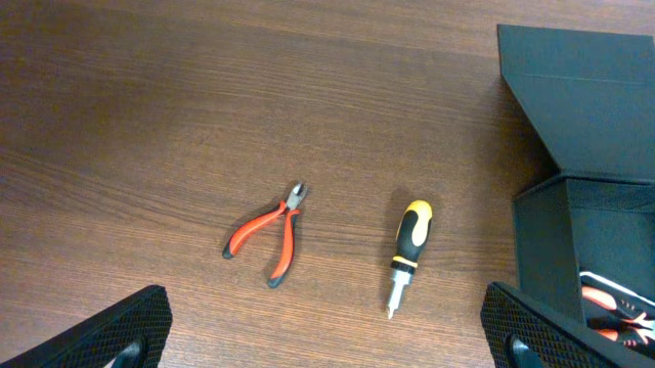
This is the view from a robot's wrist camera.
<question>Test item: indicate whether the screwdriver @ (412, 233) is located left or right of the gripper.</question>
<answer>Right</answer>
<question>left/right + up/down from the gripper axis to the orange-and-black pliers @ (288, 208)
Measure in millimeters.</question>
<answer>Left: 42 mm, down: 105 mm</answer>
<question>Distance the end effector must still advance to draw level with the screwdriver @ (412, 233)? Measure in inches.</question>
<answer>7.9 in</answer>
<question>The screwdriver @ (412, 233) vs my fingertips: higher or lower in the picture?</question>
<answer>Higher</answer>
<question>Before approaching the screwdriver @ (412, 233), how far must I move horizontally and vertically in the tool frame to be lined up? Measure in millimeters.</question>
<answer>Right: 84 mm, down: 114 mm</answer>
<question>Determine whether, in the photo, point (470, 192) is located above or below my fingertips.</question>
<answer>Above</answer>
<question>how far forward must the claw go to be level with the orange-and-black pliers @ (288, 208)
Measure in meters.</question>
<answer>0.234 m</answer>
